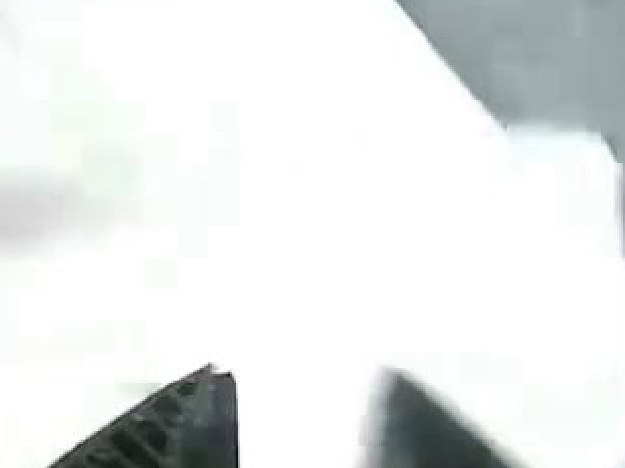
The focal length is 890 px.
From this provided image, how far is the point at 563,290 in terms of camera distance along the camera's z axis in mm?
178

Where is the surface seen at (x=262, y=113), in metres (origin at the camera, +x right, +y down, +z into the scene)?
(-0.010, -0.024, 0.176)

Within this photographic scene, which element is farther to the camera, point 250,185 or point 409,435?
point 250,185

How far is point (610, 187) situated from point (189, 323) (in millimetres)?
91

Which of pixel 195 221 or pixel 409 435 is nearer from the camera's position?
pixel 409 435

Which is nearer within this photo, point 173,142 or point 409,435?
point 409,435

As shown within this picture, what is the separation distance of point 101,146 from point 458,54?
7.5cm

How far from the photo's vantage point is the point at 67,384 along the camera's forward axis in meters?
0.170

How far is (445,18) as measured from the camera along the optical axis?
18.7 cm

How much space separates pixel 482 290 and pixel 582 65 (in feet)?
0.172

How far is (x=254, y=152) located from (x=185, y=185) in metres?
0.015

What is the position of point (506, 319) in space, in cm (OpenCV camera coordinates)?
(3.8, 1.7, 17.6)

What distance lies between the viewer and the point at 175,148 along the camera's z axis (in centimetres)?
17.4

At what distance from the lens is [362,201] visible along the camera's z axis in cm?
17.6

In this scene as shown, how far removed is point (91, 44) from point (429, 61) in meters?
0.067

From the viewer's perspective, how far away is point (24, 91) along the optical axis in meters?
0.170

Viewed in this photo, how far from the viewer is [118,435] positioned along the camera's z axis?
0.379 feet

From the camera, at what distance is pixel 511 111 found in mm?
187

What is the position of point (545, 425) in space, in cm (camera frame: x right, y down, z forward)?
(4.6, 3.8, 17.5)

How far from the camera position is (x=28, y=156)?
0.169 meters
